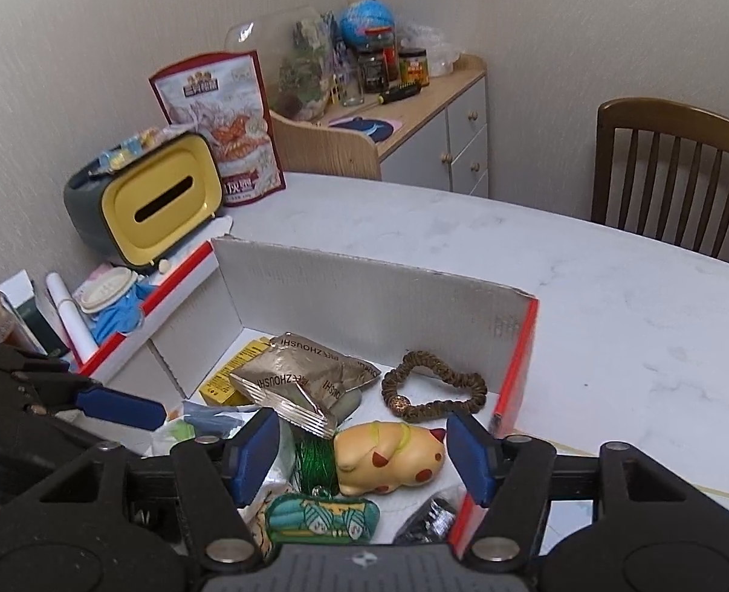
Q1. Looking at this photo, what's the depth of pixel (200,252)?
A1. 375 millimetres

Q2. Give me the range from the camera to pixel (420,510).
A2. 249 millimetres

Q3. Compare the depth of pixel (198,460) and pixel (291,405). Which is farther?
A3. pixel (291,405)

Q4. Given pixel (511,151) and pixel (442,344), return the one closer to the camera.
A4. pixel (442,344)

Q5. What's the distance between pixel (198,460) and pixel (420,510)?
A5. 204 millimetres

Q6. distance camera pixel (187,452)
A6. 85 millimetres

